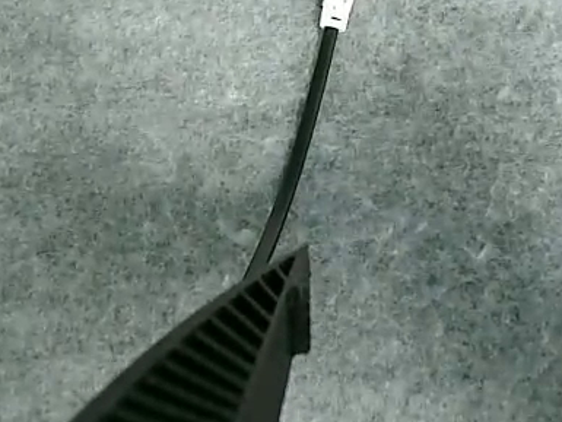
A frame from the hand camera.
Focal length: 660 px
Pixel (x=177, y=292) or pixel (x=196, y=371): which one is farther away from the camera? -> pixel (x=177, y=292)
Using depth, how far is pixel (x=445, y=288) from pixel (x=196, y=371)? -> approx. 13.0 centimeters
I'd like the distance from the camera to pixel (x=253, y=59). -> approx. 24.3 centimeters
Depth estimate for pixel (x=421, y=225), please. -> approx. 21.7 centimeters
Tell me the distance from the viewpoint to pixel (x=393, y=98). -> approx. 22.9 centimeters
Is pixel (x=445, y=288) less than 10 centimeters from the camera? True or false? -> false
